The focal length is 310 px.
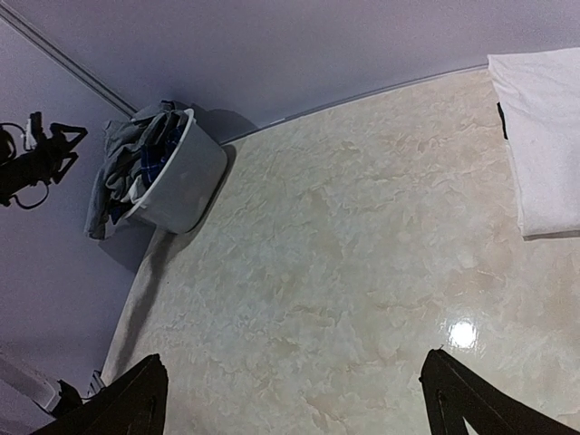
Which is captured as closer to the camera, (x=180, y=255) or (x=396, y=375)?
(x=396, y=375)

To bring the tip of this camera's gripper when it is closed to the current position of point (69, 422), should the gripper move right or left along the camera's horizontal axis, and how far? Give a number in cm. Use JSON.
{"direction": "left", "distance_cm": 5.4}

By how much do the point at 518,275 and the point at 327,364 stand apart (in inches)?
8.80

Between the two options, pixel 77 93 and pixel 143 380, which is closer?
pixel 143 380

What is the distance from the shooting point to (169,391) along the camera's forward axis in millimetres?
455

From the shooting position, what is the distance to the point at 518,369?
19.5 centimetres

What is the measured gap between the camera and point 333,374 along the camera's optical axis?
12.11 inches

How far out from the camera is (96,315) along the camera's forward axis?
2.340ft

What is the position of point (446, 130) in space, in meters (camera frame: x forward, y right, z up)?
(0.369, 0.208, 0.115)

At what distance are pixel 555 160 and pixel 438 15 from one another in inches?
10.93

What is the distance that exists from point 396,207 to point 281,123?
37.6cm

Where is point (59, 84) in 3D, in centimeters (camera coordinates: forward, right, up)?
(64.0, -64.8, 36.8)

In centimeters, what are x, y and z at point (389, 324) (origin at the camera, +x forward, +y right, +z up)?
(30.0, 10.2, -11.4)

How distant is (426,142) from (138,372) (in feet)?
1.342

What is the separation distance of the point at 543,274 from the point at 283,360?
1.011 feet

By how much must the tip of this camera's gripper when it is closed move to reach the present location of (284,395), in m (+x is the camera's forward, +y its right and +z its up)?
(0.236, -0.010, -0.162)

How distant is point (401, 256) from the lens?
0.331m

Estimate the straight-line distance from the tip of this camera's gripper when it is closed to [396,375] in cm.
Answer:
22.6

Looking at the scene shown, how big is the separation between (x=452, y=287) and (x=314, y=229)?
213 mm

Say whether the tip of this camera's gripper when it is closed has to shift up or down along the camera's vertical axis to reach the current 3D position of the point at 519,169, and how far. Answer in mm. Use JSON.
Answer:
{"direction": "up", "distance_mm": 99}

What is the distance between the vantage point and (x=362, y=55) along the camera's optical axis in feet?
1.547

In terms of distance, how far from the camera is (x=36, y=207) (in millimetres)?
605

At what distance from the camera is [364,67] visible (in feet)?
1.614

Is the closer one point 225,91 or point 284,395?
point 284,395

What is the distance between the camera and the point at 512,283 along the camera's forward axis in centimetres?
23.6

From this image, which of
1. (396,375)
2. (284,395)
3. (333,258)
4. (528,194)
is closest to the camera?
(528,194)

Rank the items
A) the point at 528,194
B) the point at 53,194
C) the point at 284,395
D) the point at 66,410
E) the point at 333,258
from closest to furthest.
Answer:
the point at 528,194, the point at 284,395, the point at 333,258, the point at 66,410, the point at 53,194
